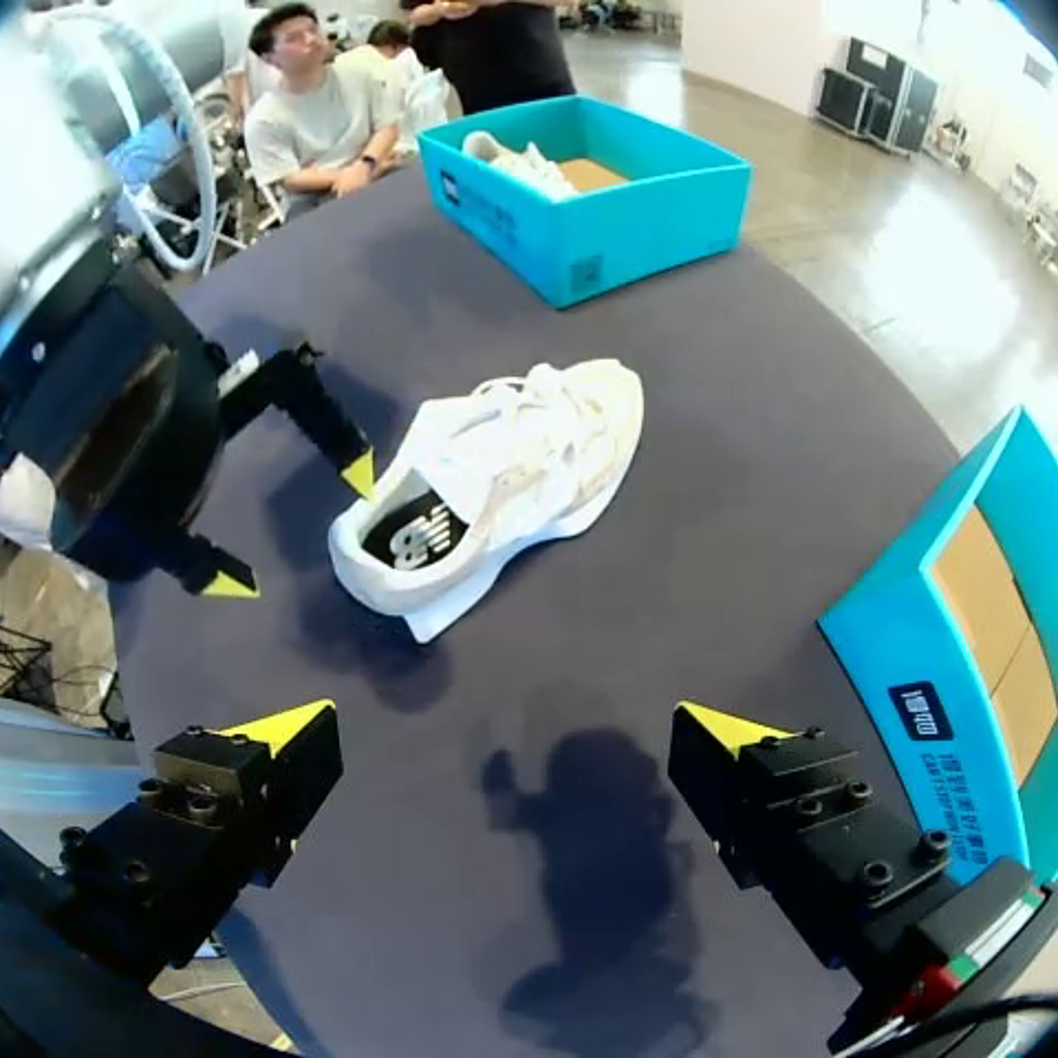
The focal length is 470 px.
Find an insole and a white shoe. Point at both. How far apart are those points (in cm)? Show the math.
Insole: pixel (419, 530), depth ≈ 33.9 cm
White shoe: pixel (508, 468), depth ≈ 30.3 cm
Gap in the image plane ≈ 7.6 cm
Depth gap = 33.9 − 30.3 = 3.6 cm
Straight-line distance = √(gap in the image plane² + depth gap²) = √(7.6² + 3.6²) = 8.4 cm
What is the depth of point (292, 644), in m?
0.370
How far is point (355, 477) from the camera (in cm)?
23.1
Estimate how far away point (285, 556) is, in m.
0.402
